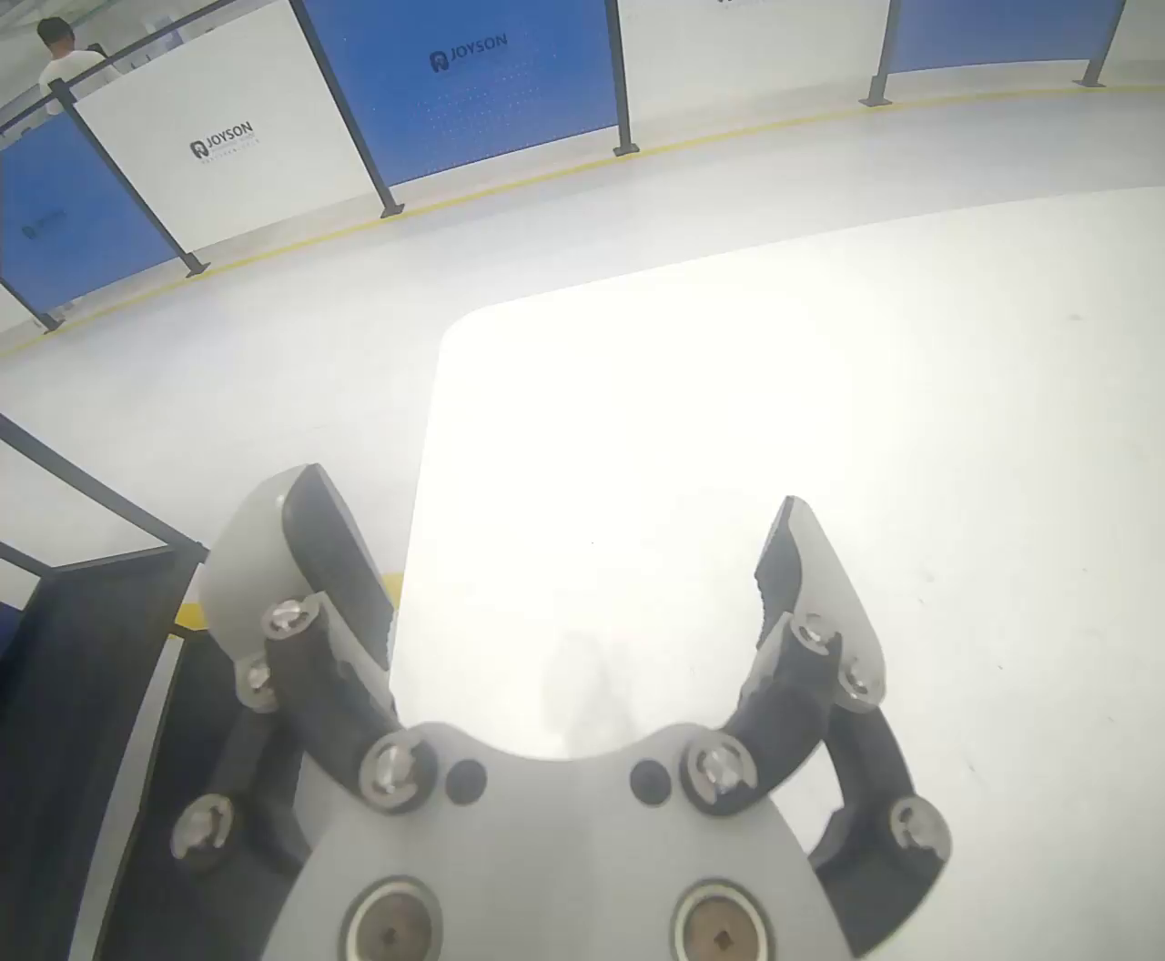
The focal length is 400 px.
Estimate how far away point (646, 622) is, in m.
0.231
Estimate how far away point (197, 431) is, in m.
1.639
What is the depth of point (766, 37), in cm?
186.6
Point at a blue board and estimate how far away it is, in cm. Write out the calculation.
Location: (442, 85)
Edge pixels: (343, 91), (613, 91)
Size in the image = 613 - 343 = 270 px
Real size ≈ 128.4 cm
Distance from the camera = focal length * real size / size in the image = 400 * 128.4 / 270 = 190.2 cm
